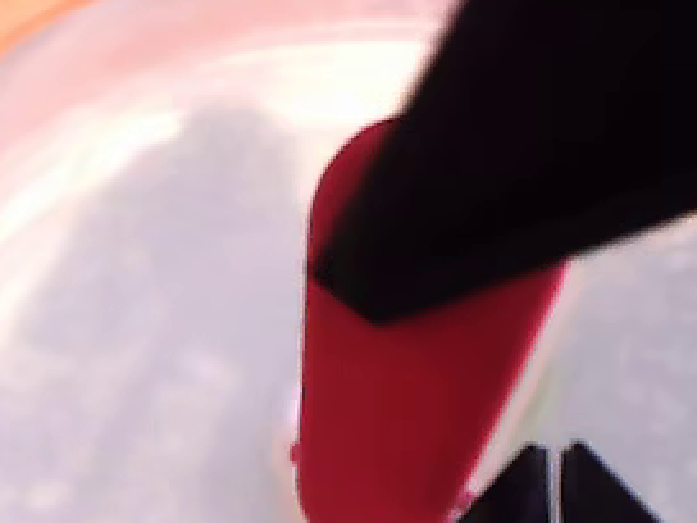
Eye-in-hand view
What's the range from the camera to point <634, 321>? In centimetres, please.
22.3
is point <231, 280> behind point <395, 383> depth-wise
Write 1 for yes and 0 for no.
1
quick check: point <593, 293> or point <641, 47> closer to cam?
point <641, 47>
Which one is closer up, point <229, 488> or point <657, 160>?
point <657, 160>
